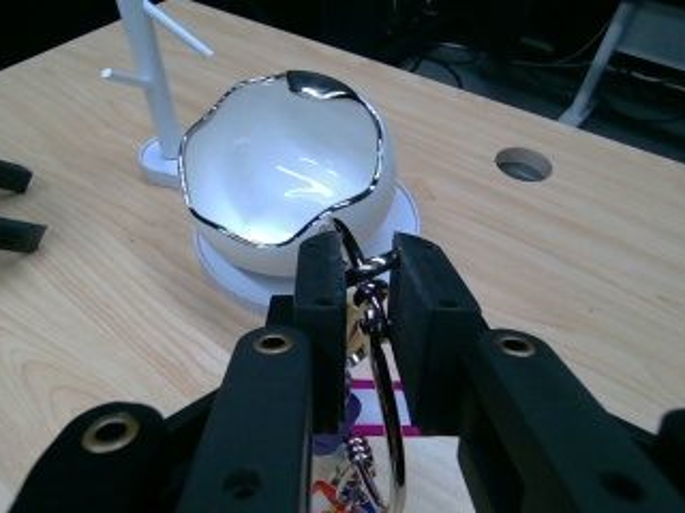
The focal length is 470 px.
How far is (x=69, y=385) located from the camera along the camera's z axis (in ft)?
0.899

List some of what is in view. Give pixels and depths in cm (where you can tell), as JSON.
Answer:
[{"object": "bowl", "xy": [287, 169], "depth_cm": 27.4}, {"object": "metal ring", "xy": [388, 407]}]

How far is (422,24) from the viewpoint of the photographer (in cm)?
180.8

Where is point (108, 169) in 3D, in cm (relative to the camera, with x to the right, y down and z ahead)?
(-20.9, -7.7, 40.6)

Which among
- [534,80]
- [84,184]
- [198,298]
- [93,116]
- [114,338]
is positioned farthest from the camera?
[534,80]

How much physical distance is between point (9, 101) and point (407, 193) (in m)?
0.430

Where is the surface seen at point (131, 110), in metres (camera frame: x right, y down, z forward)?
(-0.216, -0.150, 0.468)

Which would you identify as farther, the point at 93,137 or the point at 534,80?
the point at 534,80

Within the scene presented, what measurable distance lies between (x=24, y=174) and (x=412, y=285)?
1.316ft

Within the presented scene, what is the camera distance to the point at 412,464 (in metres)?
0.252

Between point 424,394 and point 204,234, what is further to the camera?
point 204,234

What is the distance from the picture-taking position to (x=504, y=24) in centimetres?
156.4

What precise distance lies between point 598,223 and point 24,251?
1.433 ft

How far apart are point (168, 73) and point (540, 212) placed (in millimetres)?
417

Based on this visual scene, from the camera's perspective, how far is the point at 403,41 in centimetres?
170.8

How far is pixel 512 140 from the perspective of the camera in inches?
17.53

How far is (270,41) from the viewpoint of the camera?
1.860ft

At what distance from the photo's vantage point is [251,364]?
0.067 metres
